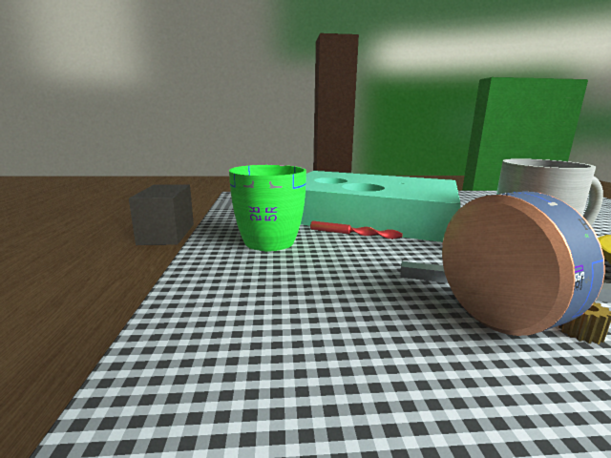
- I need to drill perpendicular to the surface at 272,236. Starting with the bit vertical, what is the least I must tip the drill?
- ~75 degrees.
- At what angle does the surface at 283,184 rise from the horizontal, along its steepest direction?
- ~89 degrees.
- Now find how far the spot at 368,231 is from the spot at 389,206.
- ~3.6 cm.
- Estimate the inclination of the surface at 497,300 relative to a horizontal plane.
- ~90 degrees.
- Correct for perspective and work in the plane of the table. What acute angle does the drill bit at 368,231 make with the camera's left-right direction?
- ~19 degrees.
